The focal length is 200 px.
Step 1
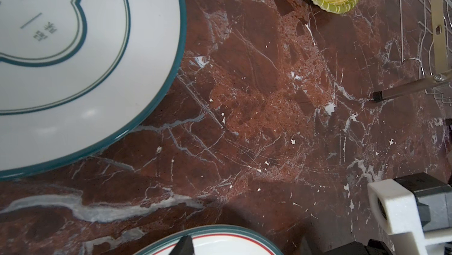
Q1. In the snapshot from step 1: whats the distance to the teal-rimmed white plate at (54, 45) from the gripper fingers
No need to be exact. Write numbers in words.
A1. sixteen centimetres

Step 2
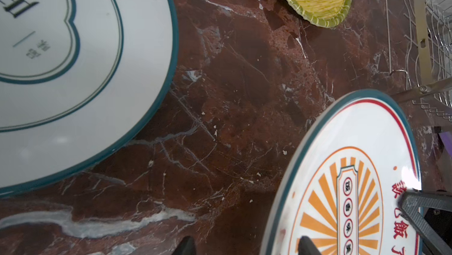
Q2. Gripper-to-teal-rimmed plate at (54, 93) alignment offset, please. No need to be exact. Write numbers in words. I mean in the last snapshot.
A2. twelve centimetres to the left, five centimetres up

